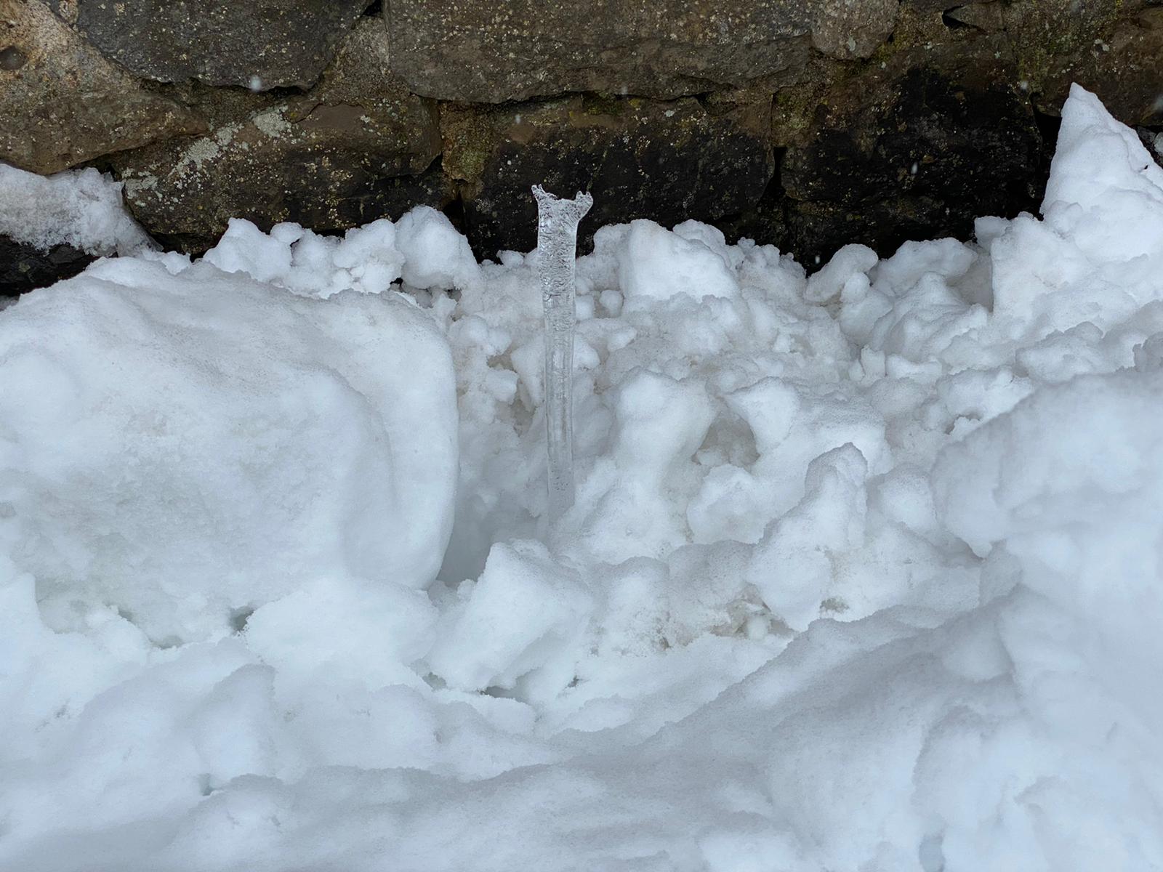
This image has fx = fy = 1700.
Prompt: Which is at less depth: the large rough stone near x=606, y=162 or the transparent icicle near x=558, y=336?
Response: transparent icicle

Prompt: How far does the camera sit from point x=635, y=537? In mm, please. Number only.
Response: 1716

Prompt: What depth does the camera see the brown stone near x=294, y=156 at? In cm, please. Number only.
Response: 194.0

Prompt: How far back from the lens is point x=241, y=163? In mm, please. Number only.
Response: 1934

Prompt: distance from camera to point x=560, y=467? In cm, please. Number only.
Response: 174.3

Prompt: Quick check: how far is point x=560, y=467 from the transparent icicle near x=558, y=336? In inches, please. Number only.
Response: 5.3

